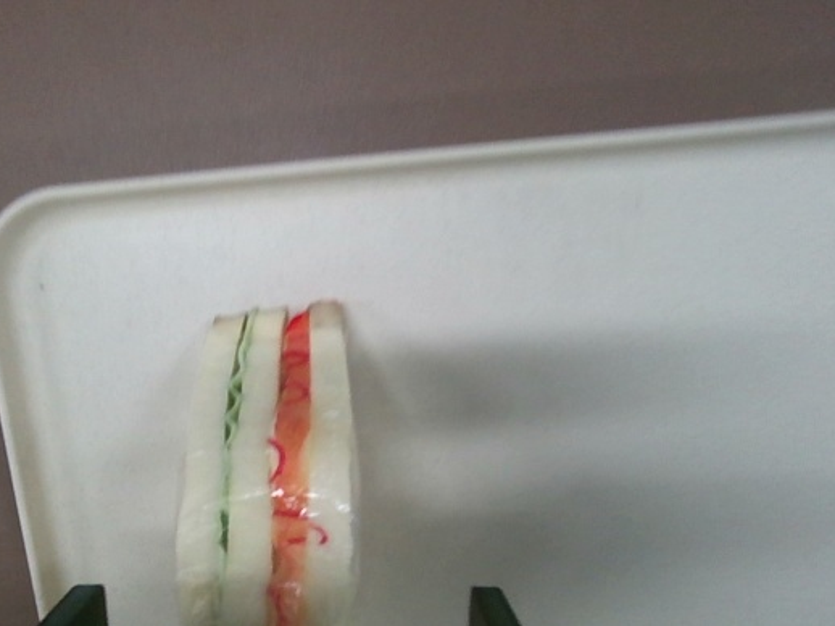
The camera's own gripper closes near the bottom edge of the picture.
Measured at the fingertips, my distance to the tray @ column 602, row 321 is 144 mm.
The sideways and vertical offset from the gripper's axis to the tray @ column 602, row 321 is 106 mm to the right and 68 mm up.
